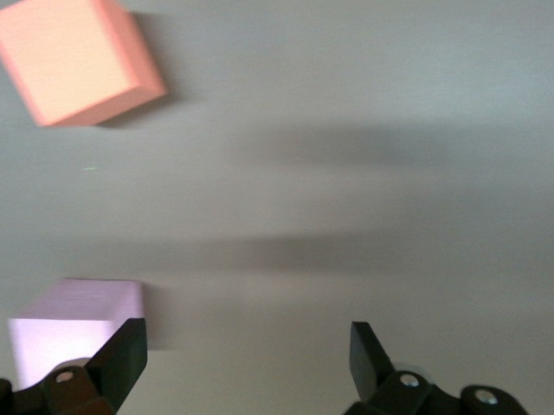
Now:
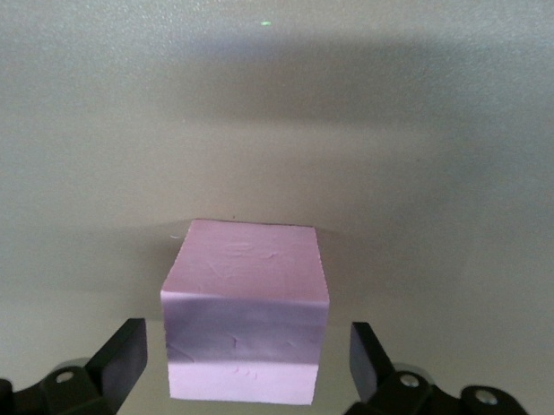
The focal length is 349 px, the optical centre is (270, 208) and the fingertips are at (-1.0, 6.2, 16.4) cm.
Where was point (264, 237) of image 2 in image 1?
[98, 287]
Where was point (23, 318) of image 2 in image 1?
out of view
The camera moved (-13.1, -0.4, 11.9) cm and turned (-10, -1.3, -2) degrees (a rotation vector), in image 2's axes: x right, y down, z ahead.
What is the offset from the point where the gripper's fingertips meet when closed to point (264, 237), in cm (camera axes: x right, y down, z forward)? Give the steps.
Match in image 1: (98, 287)
Lens distortion: small
With the camera's turn undone = (98, 287) rotated by (10, 1.3, 2) degrees = (110, 219)
Shift in x = 110 - 264 = -154 px
Pixels from centre = 110 - 270 = -160 px
Depth = (focal length · move right - pixels from centre · move ahead) / shift = (349 · (-13.1) - (-160) · 11.9) / (-154) = (-4571.9 - (-1904)) / (-154) = -2667.9 / (-154) = 17.3 cm
Right of the camera = (x - centre x) · depth / focal length = (264 - 270) · 17.3 / 349 = -0.3 cm
Down from the camera = (y - centre y) · depth / focal length = (237 - 208) · 17.3 / 349 = 1.4 cm
Offset = (right, down, depth) - fingertips = (-0.3, 1.4, 17.3) - (-1.0, 6.2, 16.4) = (0.7, -4.8, 0.9) cm
Between the fingers? no
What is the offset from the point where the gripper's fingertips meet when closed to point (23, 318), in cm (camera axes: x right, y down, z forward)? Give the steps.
Match in image 1: out of view, so can't triangulate
Depth ≈ 20.9 cm
Right of the camera ≈ -15.0 cm
Down from the camera ≈ 6.7 cm
Offset = (right, down, depth) - fingertips = (-15.0, 6.7, 20.9) - (-1.0, 6.2, 16.4) = (-14.0, 0.5, 4.5) cm
Between the fingers? no
